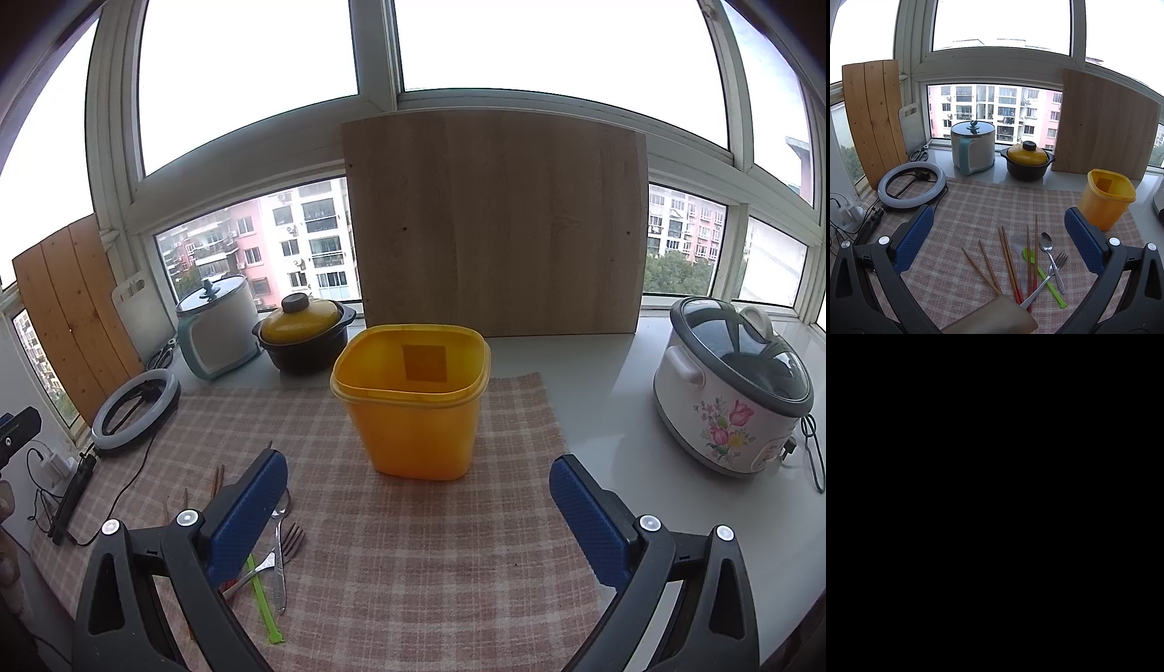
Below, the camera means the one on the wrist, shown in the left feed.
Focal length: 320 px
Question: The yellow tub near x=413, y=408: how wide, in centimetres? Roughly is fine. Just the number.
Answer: 13

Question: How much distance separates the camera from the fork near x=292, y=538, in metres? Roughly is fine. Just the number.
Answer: 0.29

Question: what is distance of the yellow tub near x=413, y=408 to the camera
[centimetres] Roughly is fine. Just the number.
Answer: 26

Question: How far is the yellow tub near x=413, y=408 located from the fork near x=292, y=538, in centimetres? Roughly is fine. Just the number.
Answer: 20

